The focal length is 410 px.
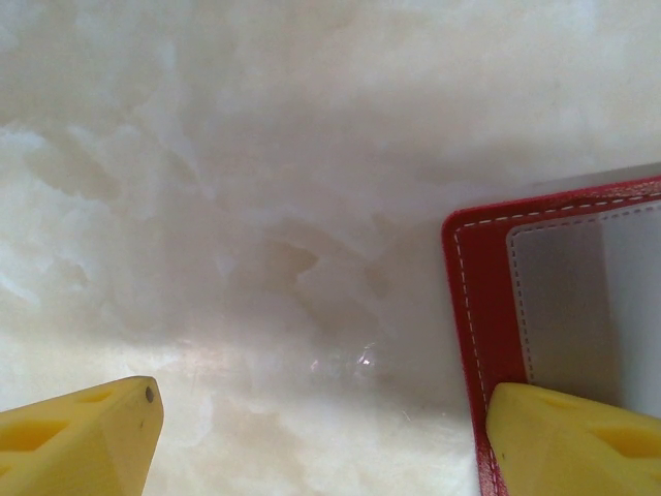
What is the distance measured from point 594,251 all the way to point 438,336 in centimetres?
3.7

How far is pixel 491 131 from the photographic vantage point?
0.266 ft

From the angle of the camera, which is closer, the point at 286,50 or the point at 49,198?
the point at 286,50

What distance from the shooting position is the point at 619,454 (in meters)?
0.061

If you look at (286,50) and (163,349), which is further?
(163,349)

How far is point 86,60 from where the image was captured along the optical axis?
0.099 m

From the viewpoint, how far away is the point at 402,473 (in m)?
0.105

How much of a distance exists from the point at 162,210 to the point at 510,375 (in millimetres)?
93

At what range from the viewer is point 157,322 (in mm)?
113

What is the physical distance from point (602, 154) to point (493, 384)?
0.177 ft

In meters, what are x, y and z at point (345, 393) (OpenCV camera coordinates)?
(0.006, 0.036, 0.104)

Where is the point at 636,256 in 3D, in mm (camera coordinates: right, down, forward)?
(62, 1, 80)

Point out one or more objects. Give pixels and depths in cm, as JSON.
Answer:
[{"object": "pale marbled tabletop", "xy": [258, 207], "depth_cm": 9.7}]

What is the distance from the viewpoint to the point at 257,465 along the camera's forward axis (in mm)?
117

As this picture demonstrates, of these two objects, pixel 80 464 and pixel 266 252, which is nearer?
pixel 80 464

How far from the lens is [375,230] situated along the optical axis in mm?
92

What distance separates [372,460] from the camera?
0.107 metres

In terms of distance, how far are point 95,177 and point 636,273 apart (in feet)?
0.421
